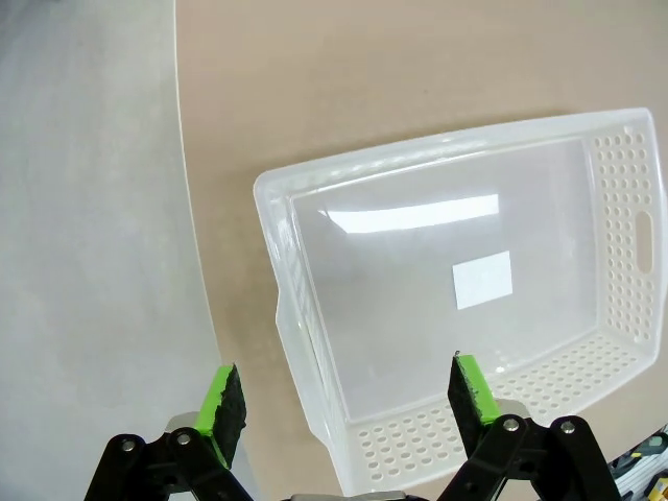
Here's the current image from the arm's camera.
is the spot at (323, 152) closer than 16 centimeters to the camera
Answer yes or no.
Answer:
no
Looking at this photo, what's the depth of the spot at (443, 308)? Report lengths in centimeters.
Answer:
27.6 centimeters
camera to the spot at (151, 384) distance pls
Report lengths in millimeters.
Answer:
1128 millimeters
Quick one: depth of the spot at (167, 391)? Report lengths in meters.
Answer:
1.139 meters
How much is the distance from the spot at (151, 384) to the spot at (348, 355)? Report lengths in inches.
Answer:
44.0 inches
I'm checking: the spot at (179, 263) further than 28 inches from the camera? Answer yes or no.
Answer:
yes
